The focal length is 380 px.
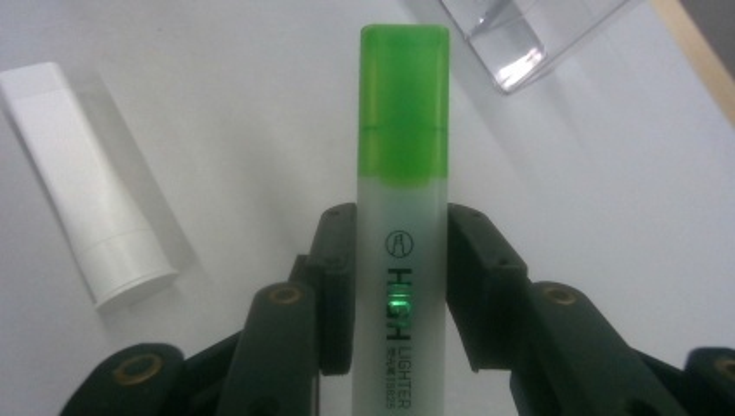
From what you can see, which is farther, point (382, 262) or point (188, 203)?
point (188, 203)

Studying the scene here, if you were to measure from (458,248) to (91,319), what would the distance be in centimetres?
13.3

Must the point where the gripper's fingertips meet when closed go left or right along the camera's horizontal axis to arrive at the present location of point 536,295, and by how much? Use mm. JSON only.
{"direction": "right", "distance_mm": 21}

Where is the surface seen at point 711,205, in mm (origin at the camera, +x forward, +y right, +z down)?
(267, 246, -2)

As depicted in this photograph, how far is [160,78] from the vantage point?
164 millimetres

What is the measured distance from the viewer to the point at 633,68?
11.05 inches

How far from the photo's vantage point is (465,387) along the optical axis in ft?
0.564

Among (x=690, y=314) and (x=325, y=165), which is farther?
(x=690, y=314)

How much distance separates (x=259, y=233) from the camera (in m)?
0.161

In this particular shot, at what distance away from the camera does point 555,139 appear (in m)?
0.234

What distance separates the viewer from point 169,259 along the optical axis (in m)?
0.147

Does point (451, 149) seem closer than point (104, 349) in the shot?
No

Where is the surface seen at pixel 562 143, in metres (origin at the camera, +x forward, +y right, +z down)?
(0.235, 0.122, -0.041)

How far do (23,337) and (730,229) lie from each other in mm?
401

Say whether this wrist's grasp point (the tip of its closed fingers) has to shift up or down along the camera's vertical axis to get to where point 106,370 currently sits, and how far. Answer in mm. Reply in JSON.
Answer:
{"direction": "down", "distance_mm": 17}

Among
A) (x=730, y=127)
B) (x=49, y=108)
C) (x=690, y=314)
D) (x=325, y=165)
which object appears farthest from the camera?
(x=730, y=127)

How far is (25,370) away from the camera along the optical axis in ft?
0.408

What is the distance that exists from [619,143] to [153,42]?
281 millimetres

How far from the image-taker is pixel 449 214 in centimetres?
8.9

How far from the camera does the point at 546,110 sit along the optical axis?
0.238 meters

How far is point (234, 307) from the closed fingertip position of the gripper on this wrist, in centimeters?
7.9

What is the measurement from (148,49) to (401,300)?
0.534ft

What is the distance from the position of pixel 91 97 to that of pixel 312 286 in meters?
0.145

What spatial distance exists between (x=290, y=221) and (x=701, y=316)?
25.9cm

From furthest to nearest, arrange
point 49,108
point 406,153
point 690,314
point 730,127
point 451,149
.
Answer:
1. point 730,127
2. point 690,314
3. point 451,149
4. point 49,108
5. point 406,153

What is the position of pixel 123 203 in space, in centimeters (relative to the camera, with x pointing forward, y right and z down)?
(12.9, -8.3, -0.1)

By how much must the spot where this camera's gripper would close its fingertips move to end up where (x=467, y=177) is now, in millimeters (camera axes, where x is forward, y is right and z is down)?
(91, 45, -23)
